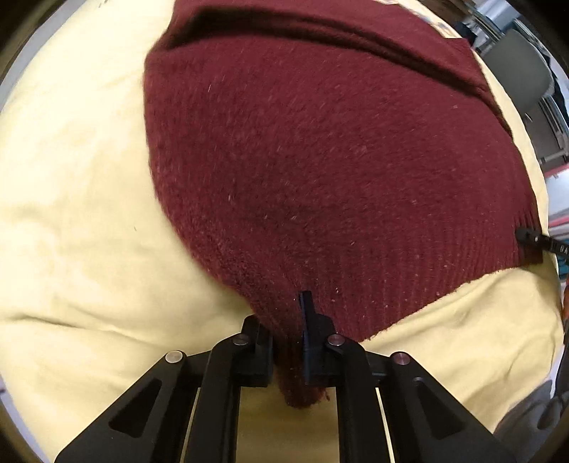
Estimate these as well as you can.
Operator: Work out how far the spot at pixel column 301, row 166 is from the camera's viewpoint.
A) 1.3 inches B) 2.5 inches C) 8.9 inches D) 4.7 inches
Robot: D
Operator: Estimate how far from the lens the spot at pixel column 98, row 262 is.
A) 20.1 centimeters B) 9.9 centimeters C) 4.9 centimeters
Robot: B
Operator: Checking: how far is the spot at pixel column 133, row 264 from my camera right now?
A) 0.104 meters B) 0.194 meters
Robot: A
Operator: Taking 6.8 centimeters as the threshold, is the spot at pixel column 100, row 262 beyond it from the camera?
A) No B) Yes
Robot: B
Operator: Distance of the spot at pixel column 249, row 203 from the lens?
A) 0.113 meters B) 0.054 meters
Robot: A
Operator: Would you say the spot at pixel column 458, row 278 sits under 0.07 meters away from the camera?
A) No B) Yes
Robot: A
